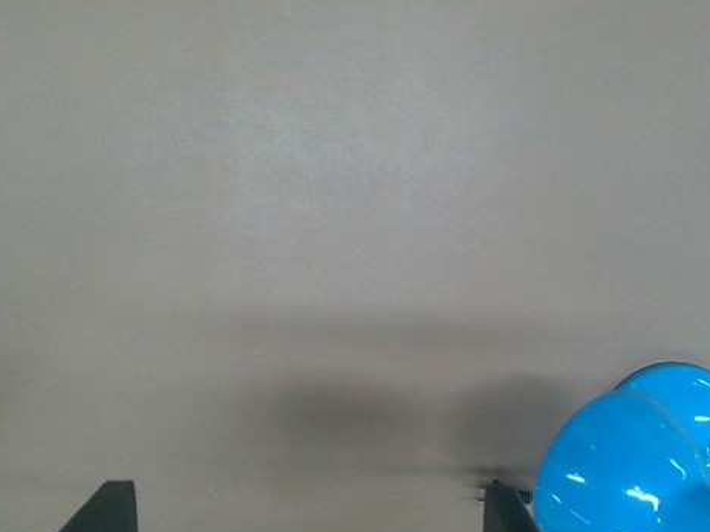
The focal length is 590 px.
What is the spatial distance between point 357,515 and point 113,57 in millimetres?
488

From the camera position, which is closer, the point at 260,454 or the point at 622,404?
the point at 622,404

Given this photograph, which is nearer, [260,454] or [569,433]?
[569,433]

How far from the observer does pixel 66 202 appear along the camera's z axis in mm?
550

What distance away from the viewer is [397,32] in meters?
0.53

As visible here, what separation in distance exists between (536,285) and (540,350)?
63 millimetres

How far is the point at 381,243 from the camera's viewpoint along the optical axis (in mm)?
549

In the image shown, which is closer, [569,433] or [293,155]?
[569,433]

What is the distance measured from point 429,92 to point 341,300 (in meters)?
0.20

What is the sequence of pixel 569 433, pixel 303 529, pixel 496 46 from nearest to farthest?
pixel 569 433
pixel 496 46
pixel 303 529

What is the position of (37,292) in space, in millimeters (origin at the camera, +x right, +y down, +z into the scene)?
(-300, 26, 557)

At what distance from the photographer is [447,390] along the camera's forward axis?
0.56 m

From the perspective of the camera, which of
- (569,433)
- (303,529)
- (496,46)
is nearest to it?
(569,433)

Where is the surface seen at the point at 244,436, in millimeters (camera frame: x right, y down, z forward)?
(-107, 165, 566)

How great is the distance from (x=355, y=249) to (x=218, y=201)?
135 mm

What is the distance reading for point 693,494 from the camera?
32.0 cm

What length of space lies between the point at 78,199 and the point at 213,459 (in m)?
0.28

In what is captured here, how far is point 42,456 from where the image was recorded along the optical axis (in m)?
0.57

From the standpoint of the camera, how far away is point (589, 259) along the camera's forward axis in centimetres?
54.9

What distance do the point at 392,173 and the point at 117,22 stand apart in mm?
283

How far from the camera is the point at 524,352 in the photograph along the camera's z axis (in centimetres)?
55.7

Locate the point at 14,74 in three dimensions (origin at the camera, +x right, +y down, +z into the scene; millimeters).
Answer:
(-310, -175, 541)

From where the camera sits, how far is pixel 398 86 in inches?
21.16
